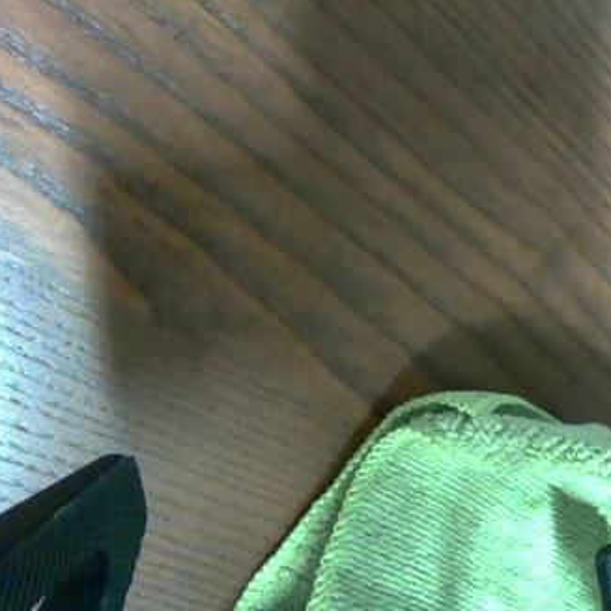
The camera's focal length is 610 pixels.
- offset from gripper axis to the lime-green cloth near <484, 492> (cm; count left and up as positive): [-2.9, -6.4]
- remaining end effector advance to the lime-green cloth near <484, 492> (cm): 6.2
